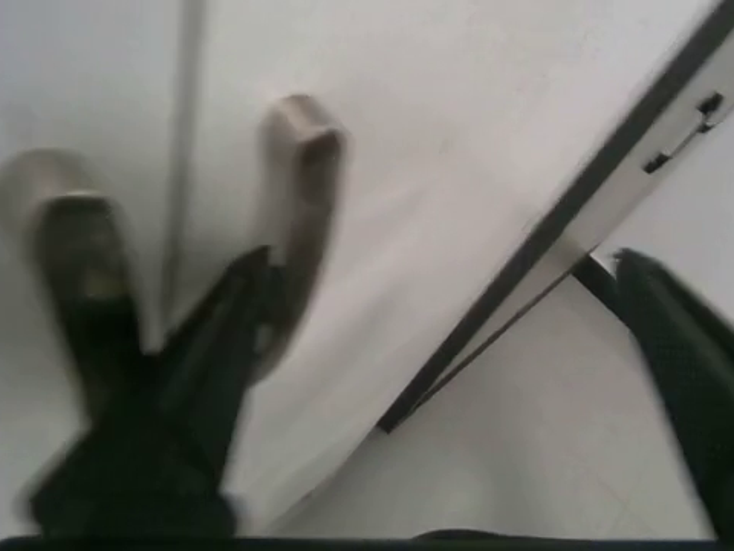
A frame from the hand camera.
camera depth of point (698, 178):
40 inches
measured depth of point (690, 264):
43 inches
depth to point (708, 198):
40 inches
point-to-point distance point (690, 264)–point (730, 143):
11 inches
